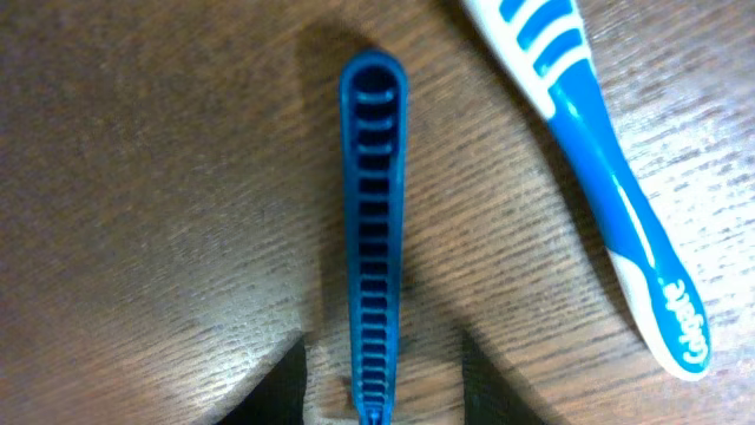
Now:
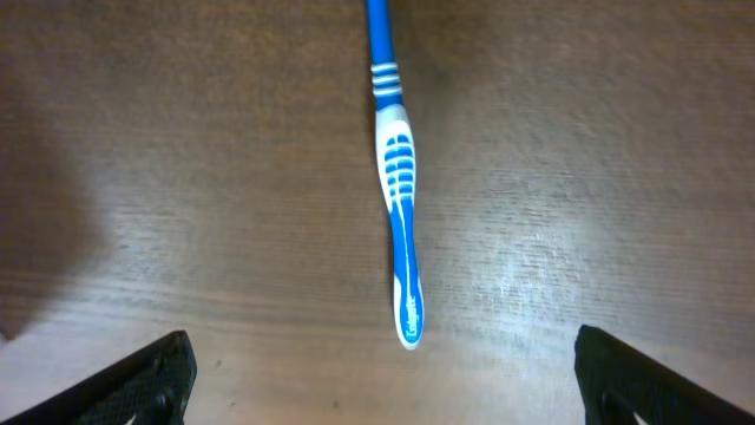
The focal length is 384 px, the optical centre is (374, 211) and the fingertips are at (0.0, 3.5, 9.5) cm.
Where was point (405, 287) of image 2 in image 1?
[651, 271]
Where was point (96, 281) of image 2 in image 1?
out of view
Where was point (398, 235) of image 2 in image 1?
[591, 165]
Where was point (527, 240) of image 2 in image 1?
out of view
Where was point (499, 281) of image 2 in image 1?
out of view
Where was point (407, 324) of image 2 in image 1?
[683, 341]
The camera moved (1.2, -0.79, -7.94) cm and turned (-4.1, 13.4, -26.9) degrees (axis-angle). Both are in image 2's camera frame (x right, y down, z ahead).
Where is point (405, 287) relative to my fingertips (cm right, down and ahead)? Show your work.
In image 1: (651, 271)
Lens distortion: small
With the camera's turn undone = (651, 271) rotated by (4.1, -13.4, 26.9) degrees = (490, 323)
Shift in x = 490 - 405 = 85 px
Pixels from centre = 490 - 374 = 116 px
Depth = (focal length × move right - pixels from centre × move ahead) / shift = (384 × 1.2 - 116 × (-7.94)) / 85 = (460.8 - (-921.04)) / 85 = 1381.84 / 85 = 16.3 cm
Right of the camera = (x - centre x) × depth / focal length = (405 - 374) × 16.3 / 384 = 1.3 cm
Down from the camera = (y - centre y) × depth / focal length = (287 - 211) × 16.3 / 384 = 3.2 cm
Offset = (right, down, depth) - fingertips = (1.3, 3.2, 16.3) - (0.0, 3.5, 9.5) = (1.3, -0.3, 6.8) cm
Is that point where the fingertips would close? no
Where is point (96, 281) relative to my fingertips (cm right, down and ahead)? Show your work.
In image 1: out of view, so can't triangulate
Depth by eye ≈ 19.0 cm
Right of the camera = (x - centre x) × depth / focal length = (96 - 374) × 19.0 / 384 = -13.8 cm
Down from the camera = (y - centre y) × depth / focal length = (281 - 211) × 19.0 / 384 = 3.5 cm
Offset = (right, down, depth) - fingertips = (-13.8, 3.5, 19.0) - (0.0, 3.5, 9.5) = (-13.8, 0.0, 9.5) cm
Is that point where the fingertips would close? no
